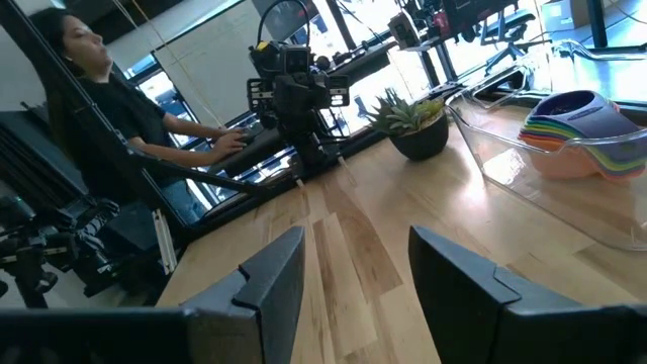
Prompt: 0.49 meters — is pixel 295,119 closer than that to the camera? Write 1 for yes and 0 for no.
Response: 0

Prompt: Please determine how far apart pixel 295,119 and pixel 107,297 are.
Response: Roughly 0.635 meters in a straight line.

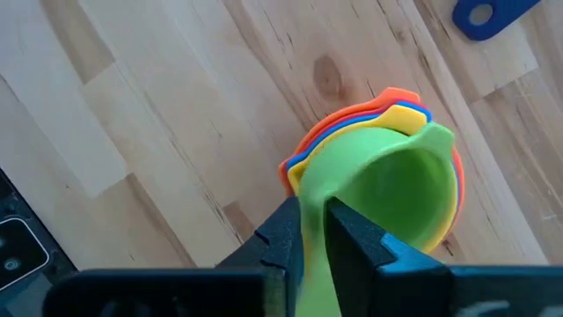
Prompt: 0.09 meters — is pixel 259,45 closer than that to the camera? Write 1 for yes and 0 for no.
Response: 0

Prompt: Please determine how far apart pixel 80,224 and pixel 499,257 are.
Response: Roughly 0.312 meters in a straight line.

